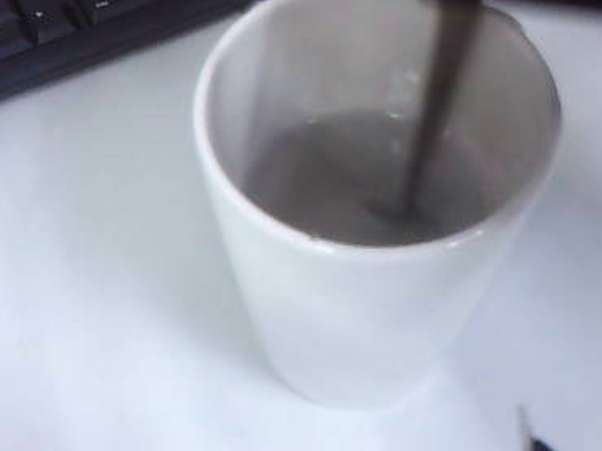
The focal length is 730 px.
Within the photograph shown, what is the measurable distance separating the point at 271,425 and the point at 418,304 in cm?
10.3

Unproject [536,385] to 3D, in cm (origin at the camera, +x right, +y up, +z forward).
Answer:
(8.2, -5.5, 25.8)

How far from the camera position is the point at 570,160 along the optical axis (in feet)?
0.999

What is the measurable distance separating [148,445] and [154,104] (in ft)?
0.484

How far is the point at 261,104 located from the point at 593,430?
0.514 feet

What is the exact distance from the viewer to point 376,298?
6.44 inches

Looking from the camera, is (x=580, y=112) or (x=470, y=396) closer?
(x=470, y=396)

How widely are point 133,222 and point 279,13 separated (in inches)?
5.39

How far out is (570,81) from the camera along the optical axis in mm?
326

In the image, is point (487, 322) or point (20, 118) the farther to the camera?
point (20, 118)

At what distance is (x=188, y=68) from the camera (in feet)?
1.098

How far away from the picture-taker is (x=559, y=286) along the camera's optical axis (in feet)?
0.906

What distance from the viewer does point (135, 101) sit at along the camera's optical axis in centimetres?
32.6

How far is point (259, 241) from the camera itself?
15.9 cm

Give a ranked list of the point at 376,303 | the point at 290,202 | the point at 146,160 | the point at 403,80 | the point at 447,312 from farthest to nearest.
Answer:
the point at 146,160 > the point at 290,202 > the point at 403,80 > the point at 447,312 > the point at 376,303

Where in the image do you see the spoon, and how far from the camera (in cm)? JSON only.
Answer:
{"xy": [437, 107], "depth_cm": 20.7}

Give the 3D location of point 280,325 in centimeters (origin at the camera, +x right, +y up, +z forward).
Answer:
(-0.5, -2.7, 20.2)

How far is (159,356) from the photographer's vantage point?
26.6cm
